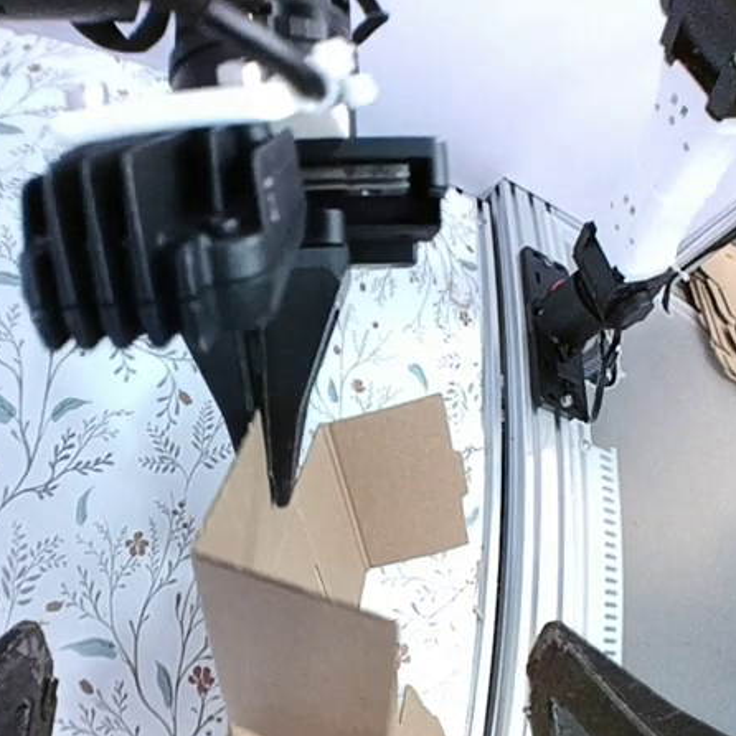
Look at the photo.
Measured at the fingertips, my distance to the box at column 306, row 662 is 0.3 centimeters.
